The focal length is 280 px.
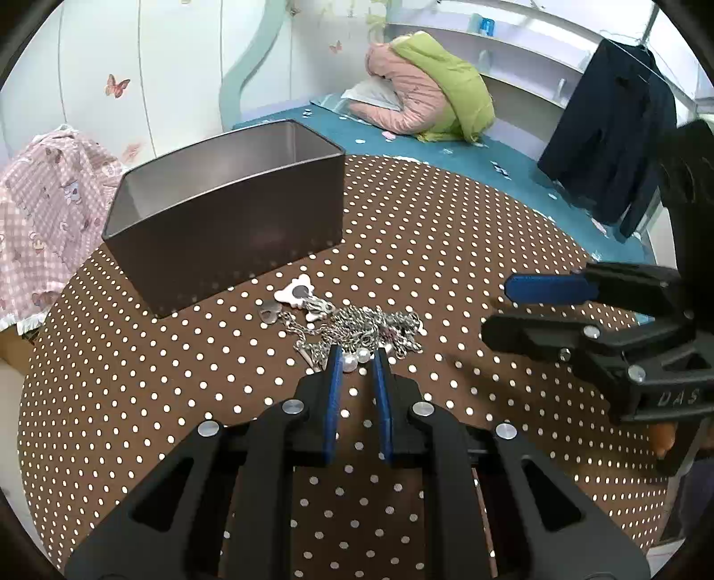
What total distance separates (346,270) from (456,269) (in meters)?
0.078

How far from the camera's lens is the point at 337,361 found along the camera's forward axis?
0.108m

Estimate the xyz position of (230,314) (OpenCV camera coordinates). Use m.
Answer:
(-0.075, 0.016, 0.149)

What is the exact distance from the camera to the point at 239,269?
0.156 metres

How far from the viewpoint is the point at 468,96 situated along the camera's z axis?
0.938 metres

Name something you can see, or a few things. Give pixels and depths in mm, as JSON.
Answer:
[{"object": "open metal tin", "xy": [232, 223], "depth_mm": 132}, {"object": "polka-dot table", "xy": [446, 250], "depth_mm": 197}]

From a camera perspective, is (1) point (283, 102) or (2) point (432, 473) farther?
(1) point (283, 102)

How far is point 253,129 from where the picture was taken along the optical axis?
0.177 m

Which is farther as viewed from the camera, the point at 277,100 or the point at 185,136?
the point at 277,100

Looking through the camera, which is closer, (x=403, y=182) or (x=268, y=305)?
(x=268, y=305)

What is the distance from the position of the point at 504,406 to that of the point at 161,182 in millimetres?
273

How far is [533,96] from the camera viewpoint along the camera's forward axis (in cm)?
95.4

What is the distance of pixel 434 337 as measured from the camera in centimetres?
14.8

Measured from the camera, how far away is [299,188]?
0.141 meters

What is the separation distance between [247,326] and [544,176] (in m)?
1.451

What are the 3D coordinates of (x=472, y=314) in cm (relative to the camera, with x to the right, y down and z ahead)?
(7.2, 1.7, 16.0)

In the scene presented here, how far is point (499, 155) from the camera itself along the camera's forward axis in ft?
3.675

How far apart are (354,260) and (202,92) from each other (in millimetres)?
1371
